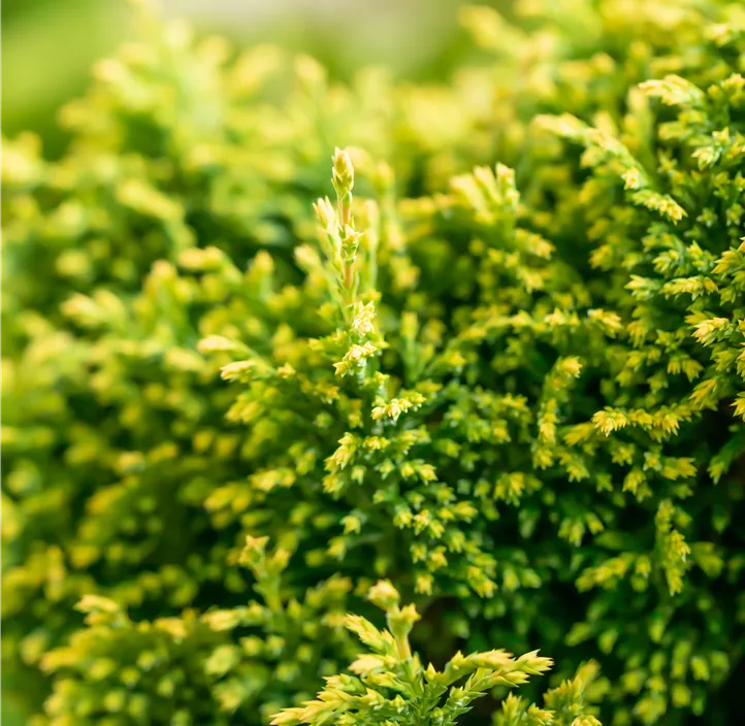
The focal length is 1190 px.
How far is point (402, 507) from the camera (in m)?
0.20
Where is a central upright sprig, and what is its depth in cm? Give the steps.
Position in the image: (341, 229)
Edge pixels: (336, 149), (345, 320)
Span in pixels = sqrt((345 - 336)^2 + (320 - 149)^2) = 171 px
True span ≈ 2.8 cm
Distance = focal length * true span / span in pixels = 1190 * 2.8 / 171 = 19.5 cm
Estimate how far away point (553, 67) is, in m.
0.24
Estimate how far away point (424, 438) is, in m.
0.20
